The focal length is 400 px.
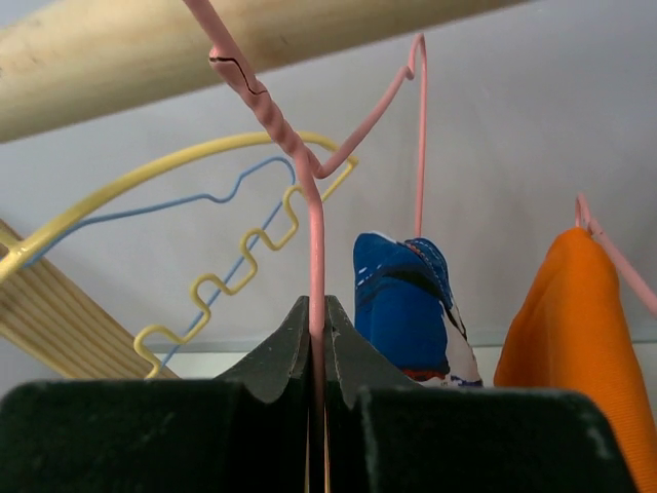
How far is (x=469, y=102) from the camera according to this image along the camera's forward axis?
0.37 meters

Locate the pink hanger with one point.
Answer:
(312, 205)

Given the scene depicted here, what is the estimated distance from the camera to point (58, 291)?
0.834 feet

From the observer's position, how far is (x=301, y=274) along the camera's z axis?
1.945ft

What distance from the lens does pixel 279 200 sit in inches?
19.49

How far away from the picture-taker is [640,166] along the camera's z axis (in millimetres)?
386

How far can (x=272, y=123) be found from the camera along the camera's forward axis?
3.75 inches

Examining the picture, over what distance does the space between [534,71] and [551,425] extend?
385 millimetres

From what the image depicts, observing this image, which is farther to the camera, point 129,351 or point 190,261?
point 190,261

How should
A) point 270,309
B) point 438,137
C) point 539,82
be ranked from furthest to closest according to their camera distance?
point 270,309
point 438,137
point 539,82

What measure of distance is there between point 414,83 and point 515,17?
92 mm

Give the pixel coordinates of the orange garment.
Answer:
[585,338]

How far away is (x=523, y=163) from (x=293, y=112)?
0.784ft

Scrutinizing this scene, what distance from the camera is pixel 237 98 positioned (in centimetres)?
40.6

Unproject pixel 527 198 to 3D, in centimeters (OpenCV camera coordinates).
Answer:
(21.6, -5.6, 43.5)

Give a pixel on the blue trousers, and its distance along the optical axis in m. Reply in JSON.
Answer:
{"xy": [406, 299], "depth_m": 0.186}

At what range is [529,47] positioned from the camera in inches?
12.90

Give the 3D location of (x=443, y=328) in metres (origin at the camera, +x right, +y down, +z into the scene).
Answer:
(0.053, 0.036, 0.183)

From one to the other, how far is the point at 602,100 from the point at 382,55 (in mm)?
196

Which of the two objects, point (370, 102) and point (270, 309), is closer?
point (370, 102)
